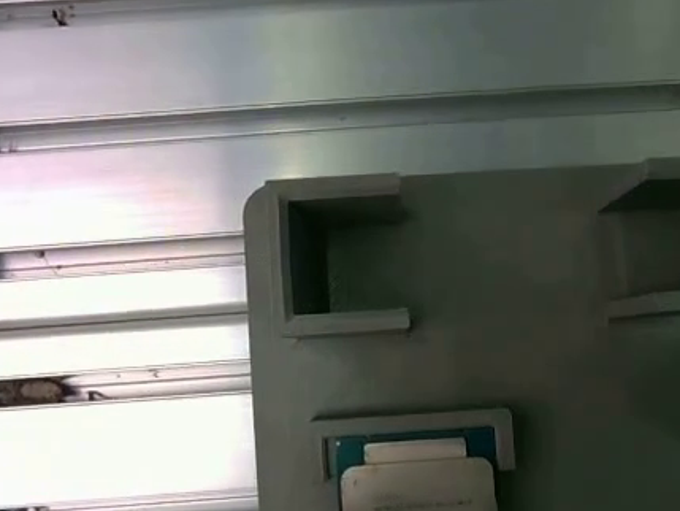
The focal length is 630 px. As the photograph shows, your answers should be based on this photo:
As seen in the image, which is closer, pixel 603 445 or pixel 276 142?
pixel 603 445

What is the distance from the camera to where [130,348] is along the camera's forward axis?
7.89 inches

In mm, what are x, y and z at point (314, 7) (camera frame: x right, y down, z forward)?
(-8, -79, 208)

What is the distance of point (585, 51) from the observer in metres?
0.198

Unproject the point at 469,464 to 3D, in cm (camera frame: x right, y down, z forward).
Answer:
(3.6, 5.8, 16.7)

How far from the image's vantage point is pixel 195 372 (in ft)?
0.649

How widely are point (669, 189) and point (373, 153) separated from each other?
88 millimetres

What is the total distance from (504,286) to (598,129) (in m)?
0.059

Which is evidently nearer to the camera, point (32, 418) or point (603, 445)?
point (603, 445)

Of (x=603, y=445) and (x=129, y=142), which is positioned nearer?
(x=603, y=445)

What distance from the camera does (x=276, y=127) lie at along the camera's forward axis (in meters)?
0.205

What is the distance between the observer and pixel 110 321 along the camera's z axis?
0.203m

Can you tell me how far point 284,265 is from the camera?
0.154 m

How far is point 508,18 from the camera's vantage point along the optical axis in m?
0.202

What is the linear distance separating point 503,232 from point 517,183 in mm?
16

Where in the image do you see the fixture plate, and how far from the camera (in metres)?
(565, 351), 0.181 metres

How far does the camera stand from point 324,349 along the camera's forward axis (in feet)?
0.615

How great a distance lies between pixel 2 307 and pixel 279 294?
10.5 centimetres
